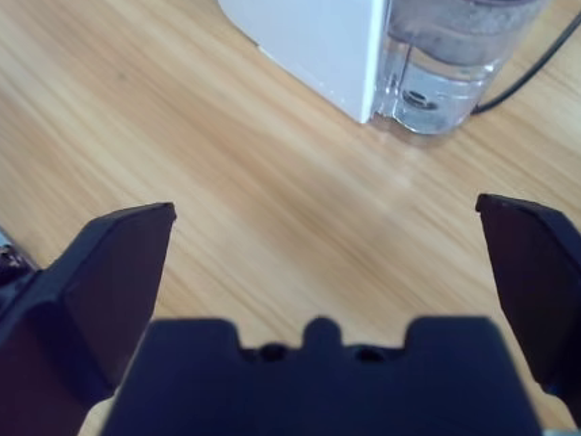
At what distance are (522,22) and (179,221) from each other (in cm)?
27.8

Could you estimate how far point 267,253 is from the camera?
1.087ft

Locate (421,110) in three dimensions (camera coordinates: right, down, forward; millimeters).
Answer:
(96, -79, 289)

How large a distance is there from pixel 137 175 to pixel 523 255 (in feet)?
1.084

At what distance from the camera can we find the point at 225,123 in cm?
36.6

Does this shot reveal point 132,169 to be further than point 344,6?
Yes

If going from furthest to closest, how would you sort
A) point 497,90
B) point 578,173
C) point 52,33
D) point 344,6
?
point 52,33, point 497,90, point 578,173, point 344,6

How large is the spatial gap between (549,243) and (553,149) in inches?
11.64

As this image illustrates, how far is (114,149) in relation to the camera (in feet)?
1.221

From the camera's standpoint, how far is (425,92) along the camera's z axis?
26.6 centimetres

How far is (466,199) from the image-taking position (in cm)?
32.2

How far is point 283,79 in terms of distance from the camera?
37.1 cm

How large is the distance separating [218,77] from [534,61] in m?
0.285

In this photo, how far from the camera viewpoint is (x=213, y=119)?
1.209 feet

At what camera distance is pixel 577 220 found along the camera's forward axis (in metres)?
0.307

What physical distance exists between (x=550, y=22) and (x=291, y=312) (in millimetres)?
350

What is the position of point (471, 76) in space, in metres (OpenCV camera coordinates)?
(0.112, -0.088, 0.241)

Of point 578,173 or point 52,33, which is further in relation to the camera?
point 52,33

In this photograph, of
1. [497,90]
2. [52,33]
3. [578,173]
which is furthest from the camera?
[52,33]

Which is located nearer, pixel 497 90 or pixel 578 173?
pixel 578 173

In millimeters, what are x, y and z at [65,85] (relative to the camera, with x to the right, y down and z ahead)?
(-207, -122, 395)

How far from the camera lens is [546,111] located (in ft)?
1.090

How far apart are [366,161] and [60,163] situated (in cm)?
26.9
